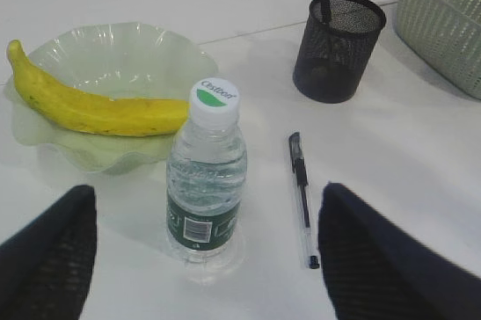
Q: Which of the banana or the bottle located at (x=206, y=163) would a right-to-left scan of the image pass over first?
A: the bottle
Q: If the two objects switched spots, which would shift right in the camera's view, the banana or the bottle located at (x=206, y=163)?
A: the banana
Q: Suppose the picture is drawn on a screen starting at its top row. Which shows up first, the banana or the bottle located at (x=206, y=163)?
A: the banana
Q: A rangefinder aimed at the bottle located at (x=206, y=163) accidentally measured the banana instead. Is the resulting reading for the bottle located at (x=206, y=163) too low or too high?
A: too high
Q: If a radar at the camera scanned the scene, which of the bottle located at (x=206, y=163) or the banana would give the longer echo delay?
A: the banana
